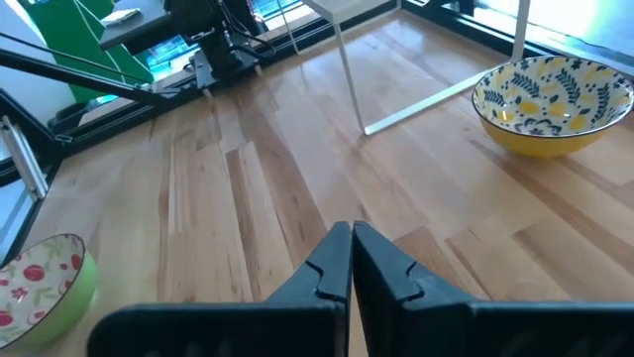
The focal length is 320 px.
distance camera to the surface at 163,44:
950 mm
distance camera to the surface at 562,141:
251 mm
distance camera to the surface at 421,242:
283 mm
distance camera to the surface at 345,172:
370 mm
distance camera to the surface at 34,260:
351 mm
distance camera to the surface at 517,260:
248 mm
